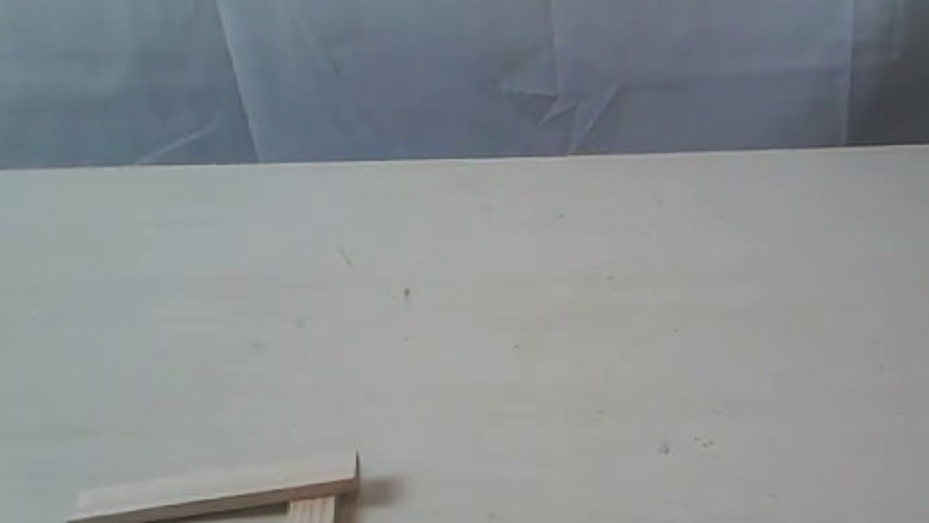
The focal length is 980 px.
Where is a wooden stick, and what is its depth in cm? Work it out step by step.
Location: (211, 492)
Opposite edges: (72, 513), (358, 470)
Apparent size = √((358 − 72)² + (513 − 470)²) = 289 px
Physical size ≈ 11.3 cm
Depth = focal length × physical size / apparent size = 980 × 11.3 / 289 = 38.3 cm
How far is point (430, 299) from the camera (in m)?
0.525
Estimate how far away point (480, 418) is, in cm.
44.0
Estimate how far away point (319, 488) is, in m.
0.388
